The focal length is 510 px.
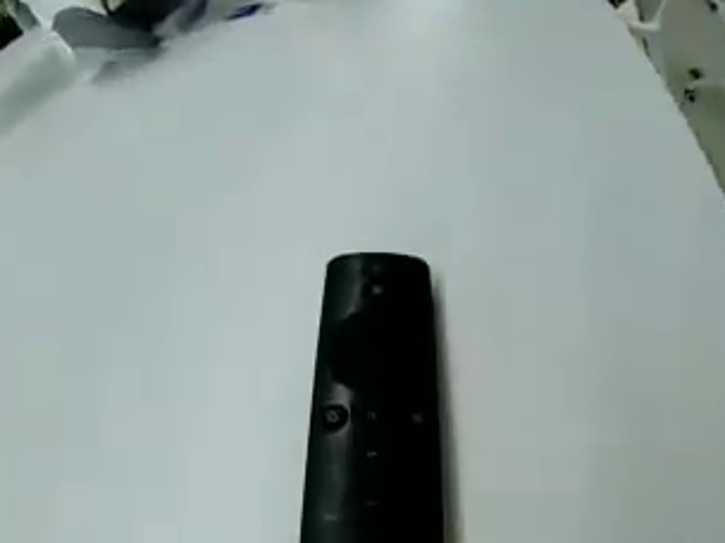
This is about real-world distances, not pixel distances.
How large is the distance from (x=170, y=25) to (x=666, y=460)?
55.1 centimetres

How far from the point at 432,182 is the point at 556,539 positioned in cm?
16.4

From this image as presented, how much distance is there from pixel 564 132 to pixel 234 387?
0.706 ft

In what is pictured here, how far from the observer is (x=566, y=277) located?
7.35 inches

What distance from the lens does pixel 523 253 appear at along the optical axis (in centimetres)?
19.7

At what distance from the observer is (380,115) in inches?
11.13

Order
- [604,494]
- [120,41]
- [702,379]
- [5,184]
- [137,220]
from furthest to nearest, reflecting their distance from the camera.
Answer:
[120,41] → [5,184] → [137,220] → [702,379] → [604,494]

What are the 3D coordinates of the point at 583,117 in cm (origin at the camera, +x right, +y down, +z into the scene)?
(12.7, -9.6, 27.0)

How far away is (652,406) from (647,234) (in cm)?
8.8

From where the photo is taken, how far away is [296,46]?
381mm

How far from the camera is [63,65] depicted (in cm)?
51.4

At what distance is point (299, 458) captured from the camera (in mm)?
149

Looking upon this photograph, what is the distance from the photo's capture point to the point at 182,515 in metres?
0.14

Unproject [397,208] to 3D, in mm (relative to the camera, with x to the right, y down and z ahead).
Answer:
(15, -28, 224)

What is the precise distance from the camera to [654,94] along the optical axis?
0.29 m

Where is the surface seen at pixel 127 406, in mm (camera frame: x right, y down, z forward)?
(-89, 47, 170)

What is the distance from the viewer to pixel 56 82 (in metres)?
0.47

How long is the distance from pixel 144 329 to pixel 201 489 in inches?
3.07

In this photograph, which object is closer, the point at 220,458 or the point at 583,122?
the point at 220,458

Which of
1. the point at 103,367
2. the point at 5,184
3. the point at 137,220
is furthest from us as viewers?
the point at 5,184

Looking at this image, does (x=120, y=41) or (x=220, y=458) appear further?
(x=120, y=41)

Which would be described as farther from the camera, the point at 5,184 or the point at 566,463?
the point at 5,184

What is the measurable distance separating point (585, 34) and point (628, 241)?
26.9 cm
